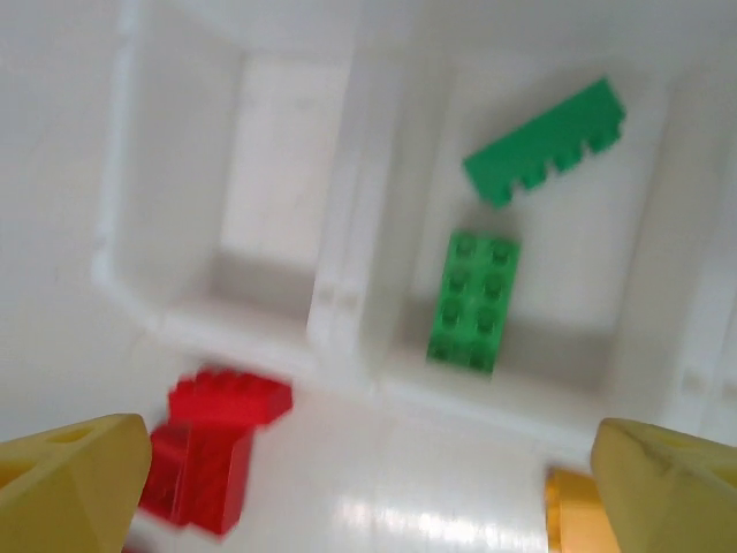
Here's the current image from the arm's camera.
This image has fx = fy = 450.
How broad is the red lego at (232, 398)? Approximately 1.2 in.
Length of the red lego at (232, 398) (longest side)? Approximately 2.7 in.
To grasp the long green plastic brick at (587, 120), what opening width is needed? Approximately 1.0 in.
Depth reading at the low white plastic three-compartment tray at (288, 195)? Approximately 10.2 in.
